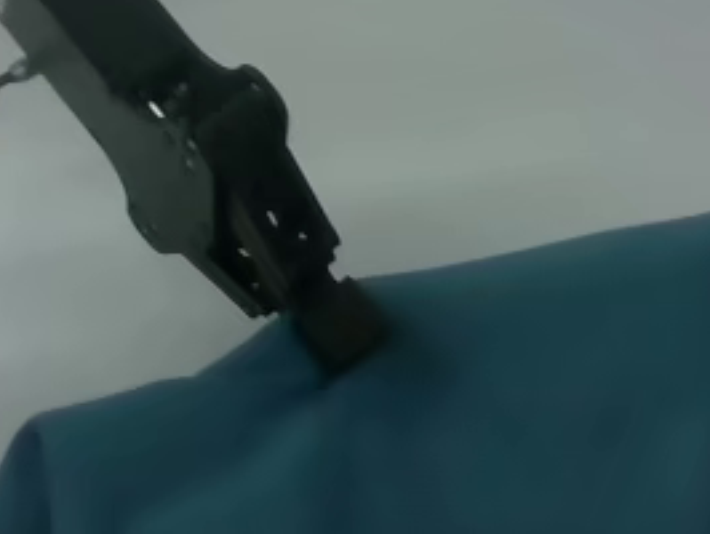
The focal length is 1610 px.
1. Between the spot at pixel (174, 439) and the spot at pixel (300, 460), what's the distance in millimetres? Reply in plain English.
Close to 32 millimetres.
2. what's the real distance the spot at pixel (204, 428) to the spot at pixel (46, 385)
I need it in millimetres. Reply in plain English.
Just about 98 millimetres.
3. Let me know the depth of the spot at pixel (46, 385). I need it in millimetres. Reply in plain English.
494 millimetres from the camera.
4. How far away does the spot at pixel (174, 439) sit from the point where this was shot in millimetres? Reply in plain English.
Its depth is about 409 millimetres.
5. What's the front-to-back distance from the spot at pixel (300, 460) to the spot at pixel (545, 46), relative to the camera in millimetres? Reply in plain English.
Estimated 262 millimetres.
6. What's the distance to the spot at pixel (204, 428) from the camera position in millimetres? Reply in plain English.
It's 413 millimetres away.
